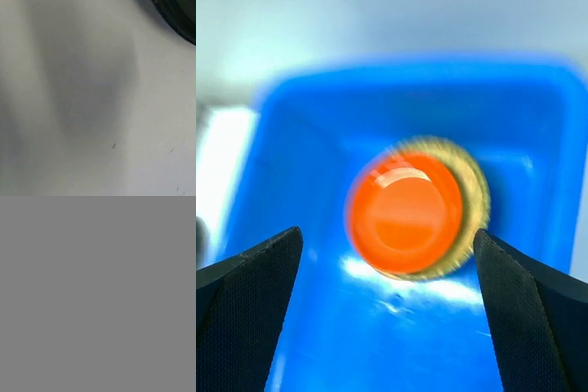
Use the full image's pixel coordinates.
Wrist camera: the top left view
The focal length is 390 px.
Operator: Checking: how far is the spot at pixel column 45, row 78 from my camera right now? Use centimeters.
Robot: 17.6 cm
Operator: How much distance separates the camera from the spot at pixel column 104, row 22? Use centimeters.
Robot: 17.9 cm
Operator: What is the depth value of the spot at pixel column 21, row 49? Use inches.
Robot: 6.5 in
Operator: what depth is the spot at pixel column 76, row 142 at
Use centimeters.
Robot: 19.8 cm
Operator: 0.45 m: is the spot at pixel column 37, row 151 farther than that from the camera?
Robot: No
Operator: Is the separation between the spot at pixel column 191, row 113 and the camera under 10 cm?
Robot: No
